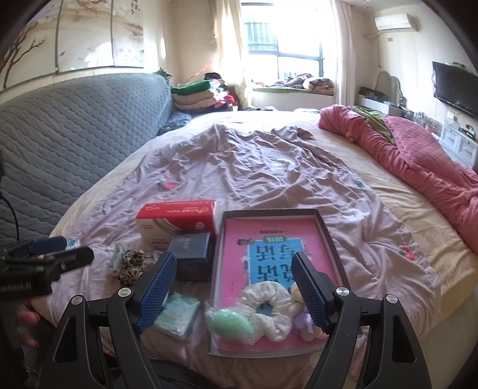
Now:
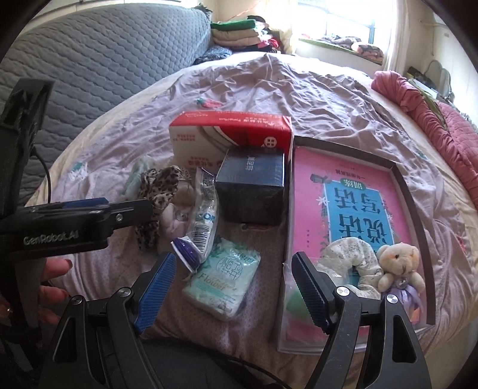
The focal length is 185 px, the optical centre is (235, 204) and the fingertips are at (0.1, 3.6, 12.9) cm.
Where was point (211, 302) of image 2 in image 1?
[169, 328]
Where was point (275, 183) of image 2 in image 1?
[200, 255]
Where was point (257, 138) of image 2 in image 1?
[191, 224]
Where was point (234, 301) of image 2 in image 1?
[182, 327]
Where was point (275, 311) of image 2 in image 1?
[211, 333]
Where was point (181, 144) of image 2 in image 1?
[145, 230]
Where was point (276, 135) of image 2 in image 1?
[203, 220]
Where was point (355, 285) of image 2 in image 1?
[268, 314]
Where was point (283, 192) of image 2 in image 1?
[206, 261]
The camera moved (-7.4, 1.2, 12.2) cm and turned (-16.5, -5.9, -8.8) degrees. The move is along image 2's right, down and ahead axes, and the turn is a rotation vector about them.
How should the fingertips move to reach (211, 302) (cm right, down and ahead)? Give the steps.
Match in image 1: (169, 328)
Lens distortion: too large to triangulate
Depth ≈ 14.8 cm
Right of the camera ≈ -2.1 cm
Down from the camera ≈ 8.7 cm
Offset = (right, down, depth) - fingertips = (-2.1, 8.7, 14.8) - (0.1, 3.6, 12.9) = (-2.2, 5.1, 1.9) cm
Between the fingers? no
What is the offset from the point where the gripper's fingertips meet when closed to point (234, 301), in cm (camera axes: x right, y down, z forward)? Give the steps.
Match in image 1: (182, 327)
Lens distortion: too large to triangulate
Depth ≈ 15.0 cm
Right of the camera ≈ -0.1 cm
Down from the camera ≈ 8.7 cm
Offset = (right, down, depth) - fingertips = (-0.1, 8.7, 15.0) - (0.1, 3.6, 12.9) = (-0.2, 5.1, 2.1) cm
Between the fingers? no
